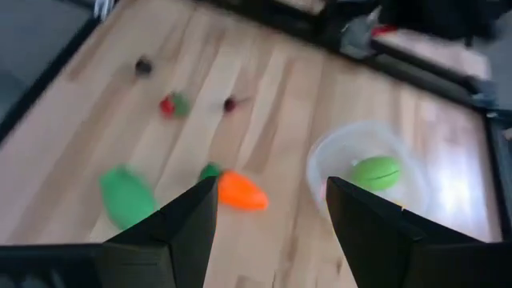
sideways offset the small green toy melon at (x=376, y=173) vs gripper
(in cm) Return JSON. Positive means right.
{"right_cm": 15.4}
how far do I still have to push forward to be even with the small green toy melon at (x=376, y=173)
(in cm) Return JSON.
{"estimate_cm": 22.2}
